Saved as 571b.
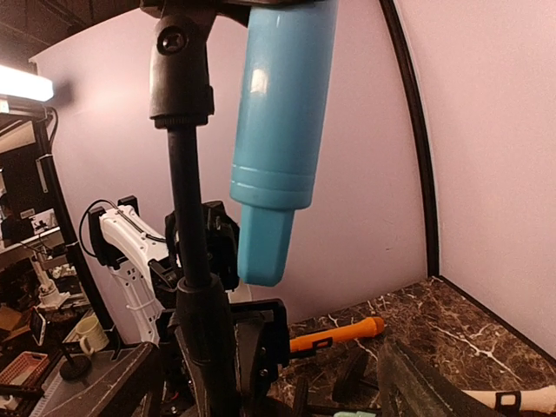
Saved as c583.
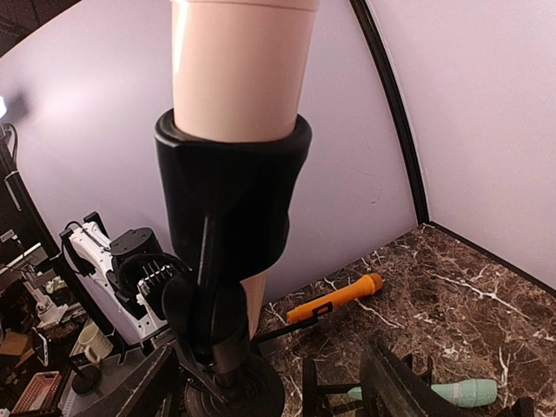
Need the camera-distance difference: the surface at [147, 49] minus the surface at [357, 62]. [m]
-0.105m
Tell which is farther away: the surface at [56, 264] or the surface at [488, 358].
the surface at [56, 264]
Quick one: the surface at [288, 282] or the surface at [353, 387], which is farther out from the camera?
the surface at [288, 282]
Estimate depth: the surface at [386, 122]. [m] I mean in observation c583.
0.760m
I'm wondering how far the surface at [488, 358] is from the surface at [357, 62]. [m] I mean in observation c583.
0.733m
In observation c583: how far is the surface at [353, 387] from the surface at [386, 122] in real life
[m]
0.659m
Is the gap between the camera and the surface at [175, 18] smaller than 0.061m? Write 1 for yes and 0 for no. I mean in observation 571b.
0
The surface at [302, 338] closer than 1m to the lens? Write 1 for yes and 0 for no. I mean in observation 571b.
1
